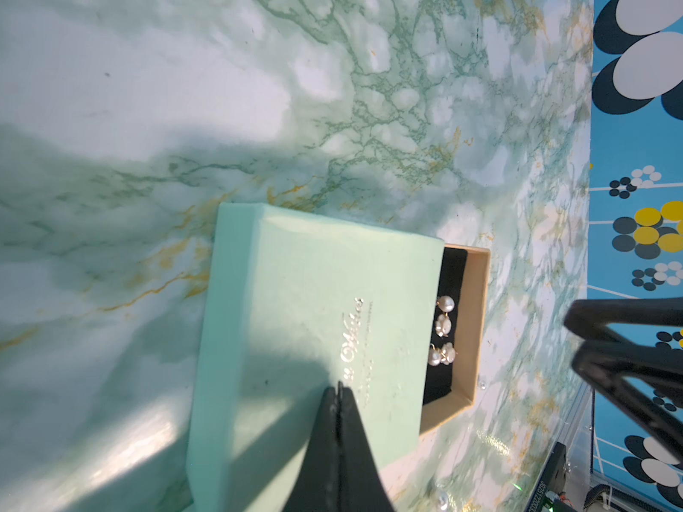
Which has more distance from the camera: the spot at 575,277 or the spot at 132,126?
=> the spot at 575,277
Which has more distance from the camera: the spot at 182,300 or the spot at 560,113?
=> the spot at 560,113
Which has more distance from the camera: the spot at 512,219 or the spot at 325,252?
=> the spot at 512,219
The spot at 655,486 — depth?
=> about 595 mm
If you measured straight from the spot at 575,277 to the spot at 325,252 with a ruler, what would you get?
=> about 513 mm
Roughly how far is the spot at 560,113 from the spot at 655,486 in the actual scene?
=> about 709 mm
